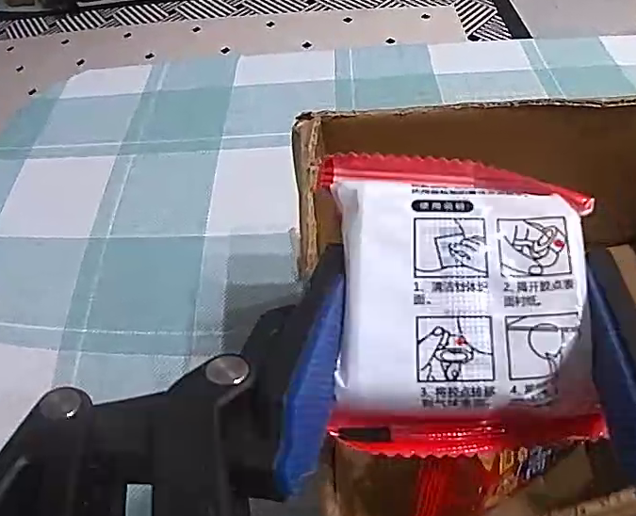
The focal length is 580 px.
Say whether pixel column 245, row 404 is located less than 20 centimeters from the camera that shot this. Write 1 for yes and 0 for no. 1
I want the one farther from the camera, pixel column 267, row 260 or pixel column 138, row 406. pixel column 267, row 260
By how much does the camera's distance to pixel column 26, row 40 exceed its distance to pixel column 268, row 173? 141.4 centimeters
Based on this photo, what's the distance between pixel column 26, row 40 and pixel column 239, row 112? 181.2 centimeters
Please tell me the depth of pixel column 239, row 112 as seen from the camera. 49.9 centimeters
